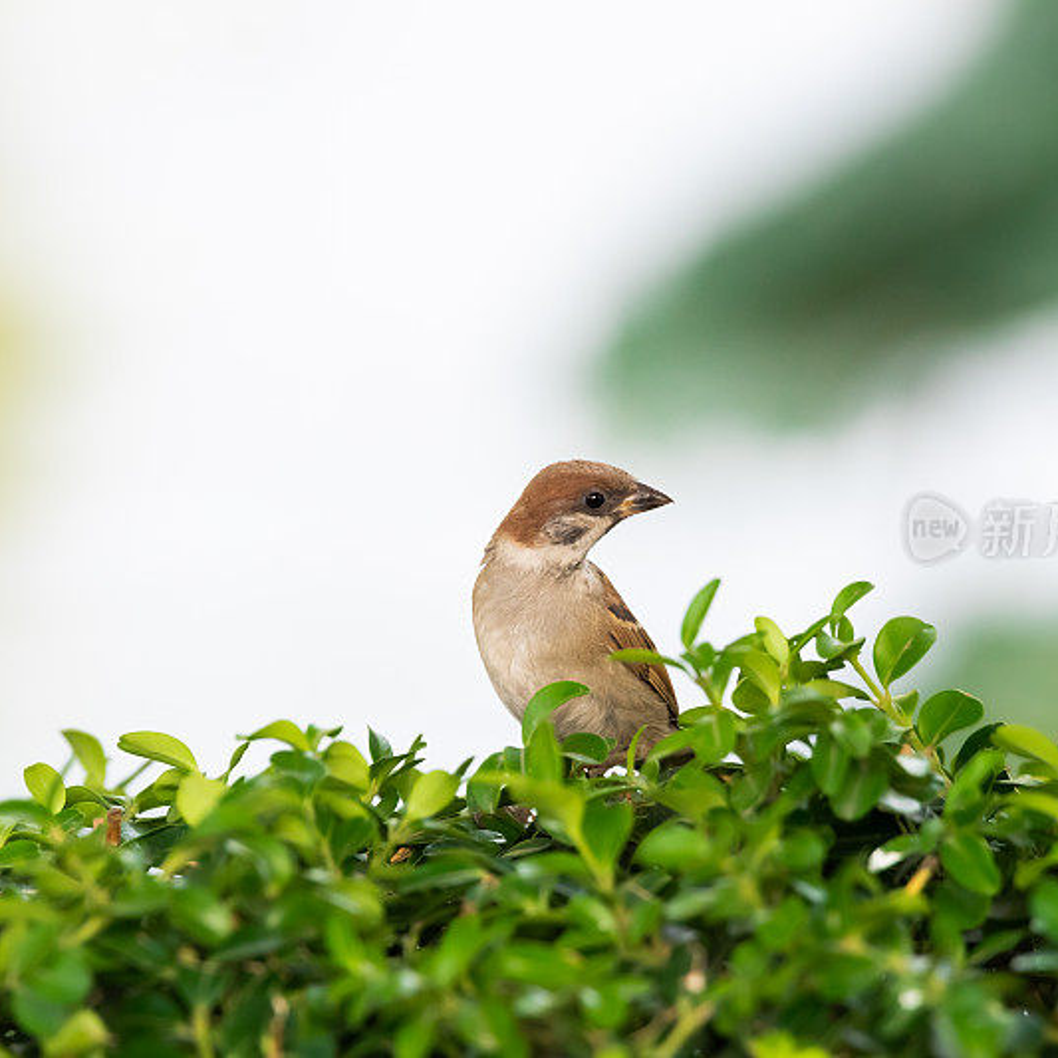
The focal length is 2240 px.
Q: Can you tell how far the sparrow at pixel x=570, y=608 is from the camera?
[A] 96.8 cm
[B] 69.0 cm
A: B
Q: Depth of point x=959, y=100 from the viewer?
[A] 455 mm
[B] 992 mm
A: B
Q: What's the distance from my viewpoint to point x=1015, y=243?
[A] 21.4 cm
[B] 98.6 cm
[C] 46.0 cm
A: B
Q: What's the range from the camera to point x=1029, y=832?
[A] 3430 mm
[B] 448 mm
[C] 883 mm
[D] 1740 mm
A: B
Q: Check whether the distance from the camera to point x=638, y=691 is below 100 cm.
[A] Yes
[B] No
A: A
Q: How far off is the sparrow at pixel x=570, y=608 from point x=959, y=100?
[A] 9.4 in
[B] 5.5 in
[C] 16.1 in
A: C
